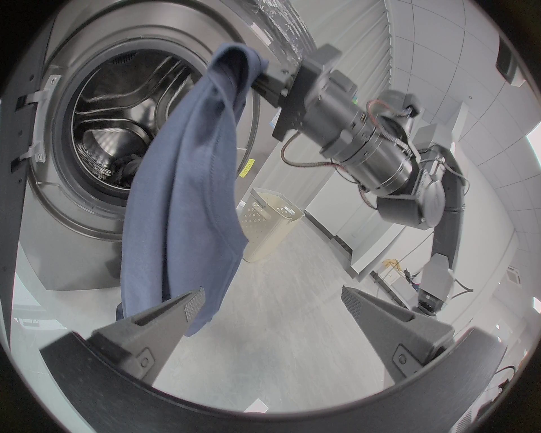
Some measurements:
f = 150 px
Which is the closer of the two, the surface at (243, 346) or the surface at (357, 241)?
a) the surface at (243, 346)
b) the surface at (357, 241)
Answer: a) the surface at (243, 346)
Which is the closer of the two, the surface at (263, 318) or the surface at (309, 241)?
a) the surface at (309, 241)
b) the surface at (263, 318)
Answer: b) the surface at (263, 318)
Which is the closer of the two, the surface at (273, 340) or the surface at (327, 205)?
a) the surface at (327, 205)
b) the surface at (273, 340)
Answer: b) the surface at (273, 340)
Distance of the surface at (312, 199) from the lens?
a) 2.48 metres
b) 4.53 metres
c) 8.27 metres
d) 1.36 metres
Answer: a) 2.48 metres
